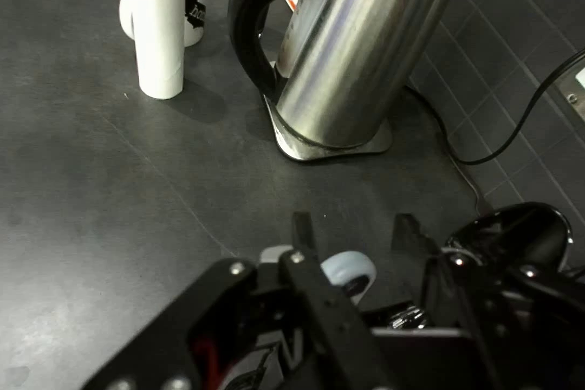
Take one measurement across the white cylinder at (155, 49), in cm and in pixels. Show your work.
Real size: about 5.2 cm
Edges: (136, 49), (183, 49)
Apparent size = 183 - 136 = 47 px
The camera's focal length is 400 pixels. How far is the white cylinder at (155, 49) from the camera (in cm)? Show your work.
Depth = focal length * real size / apparent size = 400 * 5.2 / 47 = 44.3 cm
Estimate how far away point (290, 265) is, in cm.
12.0
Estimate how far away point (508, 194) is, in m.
0.508
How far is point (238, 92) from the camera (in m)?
0.537
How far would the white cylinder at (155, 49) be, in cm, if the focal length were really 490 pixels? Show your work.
Depth = focal length * real size / apparent size = 490 * 5.2 / 47 = 54.2 cm
